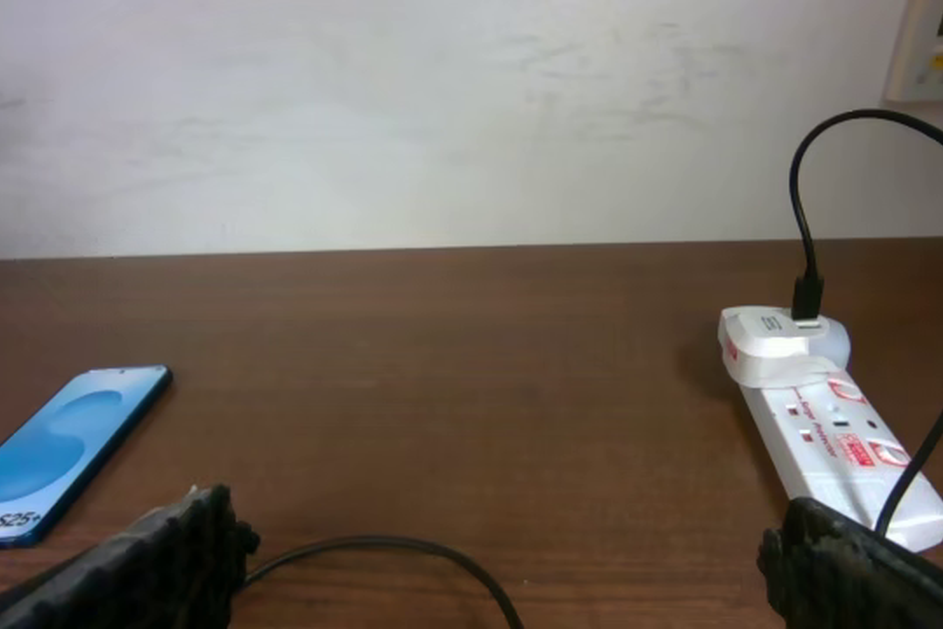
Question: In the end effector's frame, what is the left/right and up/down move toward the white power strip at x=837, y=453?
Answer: It's 17.2 cm right and 12.2 cm down in the gripper's frame.

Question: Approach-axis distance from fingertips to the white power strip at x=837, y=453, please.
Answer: 17.2 cm ahead.

